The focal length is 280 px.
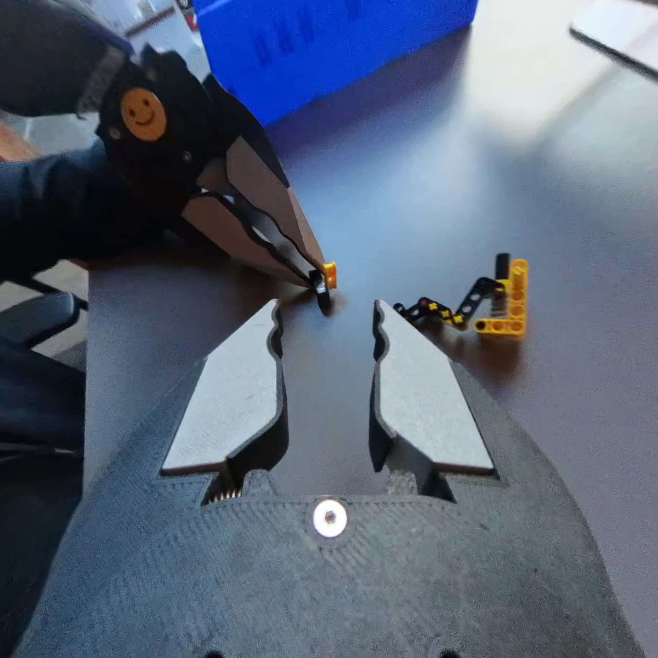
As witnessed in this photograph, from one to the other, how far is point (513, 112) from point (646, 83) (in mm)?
92

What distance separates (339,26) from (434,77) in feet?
0.343

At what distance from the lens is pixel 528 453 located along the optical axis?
6.5 centimetres

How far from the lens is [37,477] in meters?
0.234

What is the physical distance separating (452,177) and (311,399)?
211 millimetres

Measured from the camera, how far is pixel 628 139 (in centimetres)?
20.1

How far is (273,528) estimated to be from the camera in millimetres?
48

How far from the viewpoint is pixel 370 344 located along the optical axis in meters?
0.190

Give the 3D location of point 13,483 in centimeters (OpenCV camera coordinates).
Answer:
(-25.3, 12.3, 22.1)

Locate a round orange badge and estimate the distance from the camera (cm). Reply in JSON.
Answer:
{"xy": [144, 115], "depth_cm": 16.2}

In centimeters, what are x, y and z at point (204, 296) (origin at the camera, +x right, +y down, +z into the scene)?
(-11.0, -2.9, 24.5)

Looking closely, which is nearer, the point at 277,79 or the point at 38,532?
the point at 38,532

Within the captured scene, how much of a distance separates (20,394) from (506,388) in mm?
389

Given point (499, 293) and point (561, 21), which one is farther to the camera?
point (561, 21)

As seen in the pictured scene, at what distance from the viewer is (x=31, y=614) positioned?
20.4cm

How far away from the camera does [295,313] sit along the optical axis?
21.5 centimetres

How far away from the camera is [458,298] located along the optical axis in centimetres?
18.8

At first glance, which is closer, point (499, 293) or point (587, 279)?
point (499, 293)
